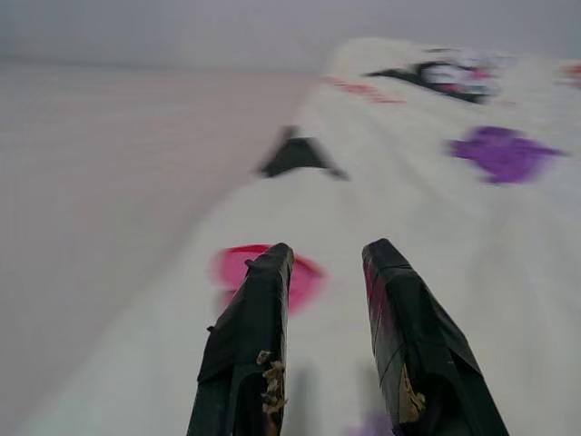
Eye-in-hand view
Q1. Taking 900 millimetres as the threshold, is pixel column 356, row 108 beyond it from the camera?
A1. No.

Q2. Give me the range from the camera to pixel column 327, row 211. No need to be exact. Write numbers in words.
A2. Two hundred eighty-nine millimetres.

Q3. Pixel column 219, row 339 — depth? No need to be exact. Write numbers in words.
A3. Seventy-two millimetres.

